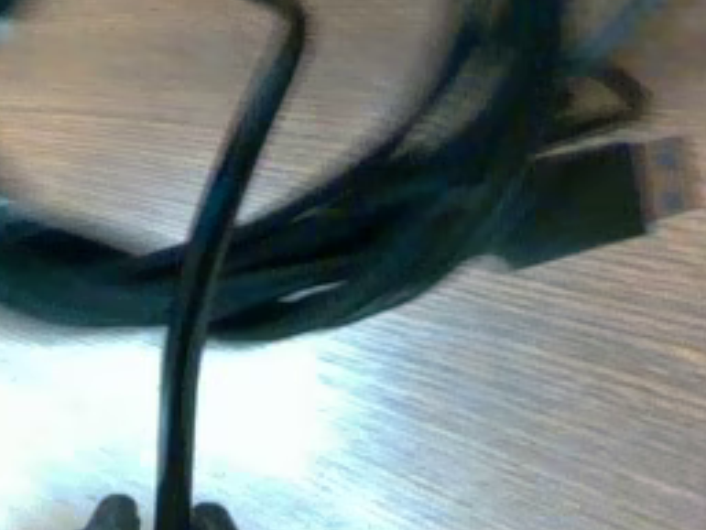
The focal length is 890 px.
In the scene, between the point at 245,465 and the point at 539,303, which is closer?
the point at 539,303

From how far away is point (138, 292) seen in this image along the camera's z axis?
0.132 metres

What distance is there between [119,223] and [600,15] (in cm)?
18.3

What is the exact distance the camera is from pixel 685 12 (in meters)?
0.183

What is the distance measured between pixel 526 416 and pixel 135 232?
0.152m

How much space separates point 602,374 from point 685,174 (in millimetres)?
46

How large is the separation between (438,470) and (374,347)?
1.37 inches

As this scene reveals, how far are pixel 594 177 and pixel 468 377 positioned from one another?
0.061 m

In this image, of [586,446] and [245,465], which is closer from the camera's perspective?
[586,446]

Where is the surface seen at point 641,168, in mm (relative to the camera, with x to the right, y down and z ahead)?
(56, -20, 192)

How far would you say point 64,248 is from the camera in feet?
0.430

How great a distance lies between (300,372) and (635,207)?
0.110 meters

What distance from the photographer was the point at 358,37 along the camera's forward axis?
0.232 m

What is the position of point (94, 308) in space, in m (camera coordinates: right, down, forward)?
(-0.039, 0.007, 0.132)

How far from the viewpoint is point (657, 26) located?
7.35 inches

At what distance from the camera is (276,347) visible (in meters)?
0.270

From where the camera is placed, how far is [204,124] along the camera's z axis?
27.6cm

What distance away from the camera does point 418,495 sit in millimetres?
243

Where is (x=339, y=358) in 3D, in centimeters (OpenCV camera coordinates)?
(-0.5, 2.6, 25.4)

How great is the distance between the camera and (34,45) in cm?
33.4
